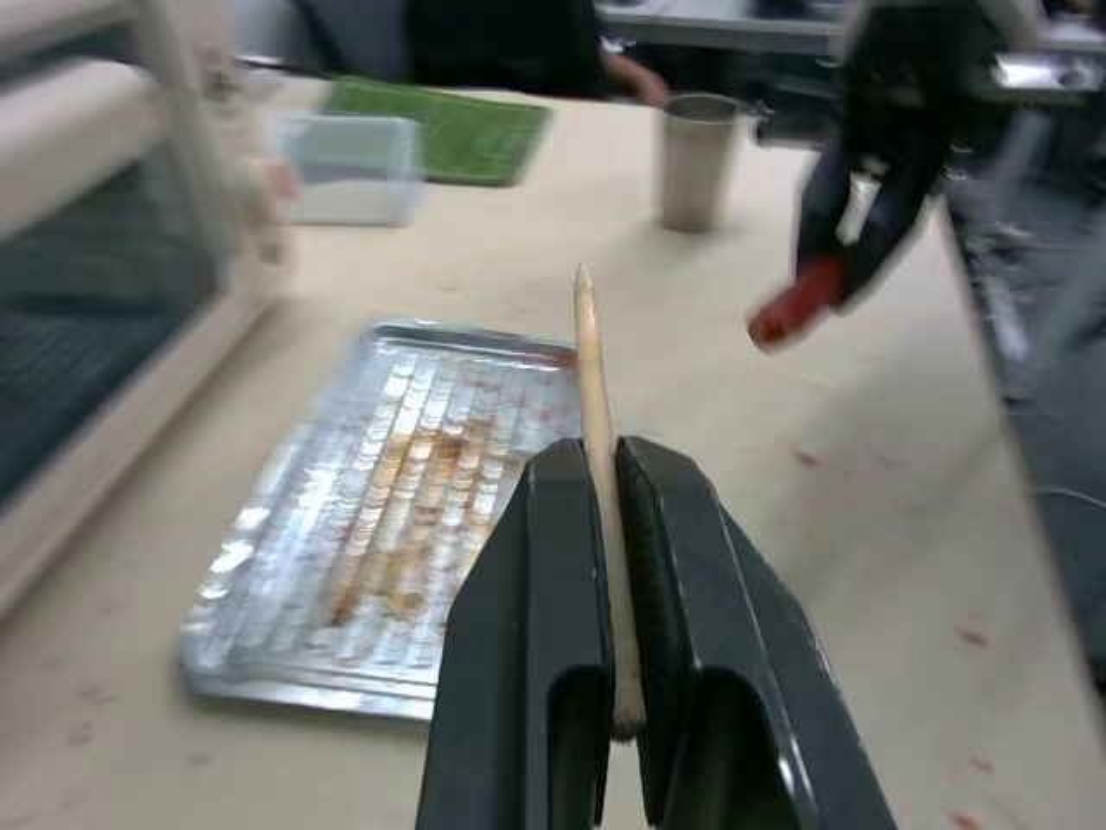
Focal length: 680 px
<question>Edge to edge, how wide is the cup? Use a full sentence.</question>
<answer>The estimated width of the cup is 50 mm.</answer>
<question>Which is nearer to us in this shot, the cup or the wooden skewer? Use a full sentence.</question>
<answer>Looking at the cup and the wooden skewer, the camera sits closer to the wooden skewer.</answer>
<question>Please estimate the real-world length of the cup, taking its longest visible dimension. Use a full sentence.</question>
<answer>Measured end to end, the cup is approximately 99 mm.</answer>
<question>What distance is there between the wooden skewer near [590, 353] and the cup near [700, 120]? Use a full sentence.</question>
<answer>The wooden skewer near [590, 353] and the cup near [700, 120] are 403 mm apart.</answer>
